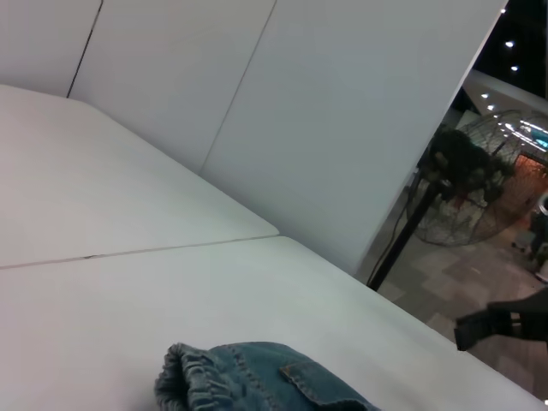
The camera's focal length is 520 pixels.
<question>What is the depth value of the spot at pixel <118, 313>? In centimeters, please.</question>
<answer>48.1 centimeters</answer>
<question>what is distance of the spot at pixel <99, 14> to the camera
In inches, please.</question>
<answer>46.6 inches</answer>
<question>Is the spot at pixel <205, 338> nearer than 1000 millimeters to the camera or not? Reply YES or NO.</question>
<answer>YES</answer>
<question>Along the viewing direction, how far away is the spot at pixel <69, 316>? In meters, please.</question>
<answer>0.445 meters</answer>
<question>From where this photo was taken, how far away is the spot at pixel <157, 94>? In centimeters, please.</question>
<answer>113.2 centimeters</answer>
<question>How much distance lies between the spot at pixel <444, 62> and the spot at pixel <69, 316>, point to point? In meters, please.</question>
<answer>0.732 meters</answer>
